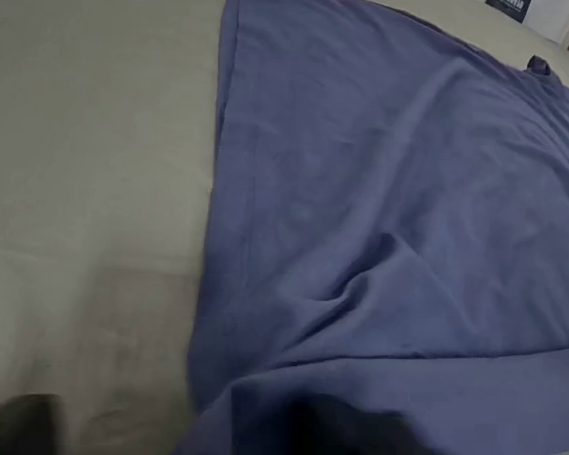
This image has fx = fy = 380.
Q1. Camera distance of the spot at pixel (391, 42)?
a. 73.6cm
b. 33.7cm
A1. b

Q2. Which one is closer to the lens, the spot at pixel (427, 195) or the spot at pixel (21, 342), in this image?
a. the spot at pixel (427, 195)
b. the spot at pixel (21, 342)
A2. b

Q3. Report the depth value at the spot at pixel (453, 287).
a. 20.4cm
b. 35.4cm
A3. a

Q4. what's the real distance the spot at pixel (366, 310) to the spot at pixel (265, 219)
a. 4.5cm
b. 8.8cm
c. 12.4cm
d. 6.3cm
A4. d

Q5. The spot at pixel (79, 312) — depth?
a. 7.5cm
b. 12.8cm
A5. b

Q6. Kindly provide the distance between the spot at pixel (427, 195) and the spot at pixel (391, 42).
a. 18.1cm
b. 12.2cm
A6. a

